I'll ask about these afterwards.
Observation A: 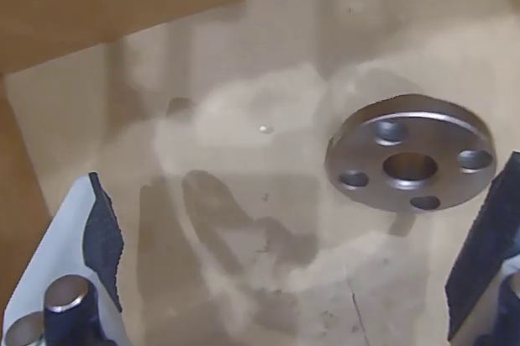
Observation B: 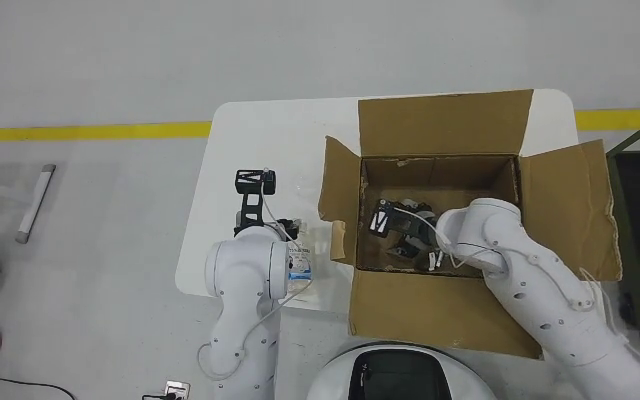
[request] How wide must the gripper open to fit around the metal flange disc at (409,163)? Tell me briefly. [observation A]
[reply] 6 cm, roughly.
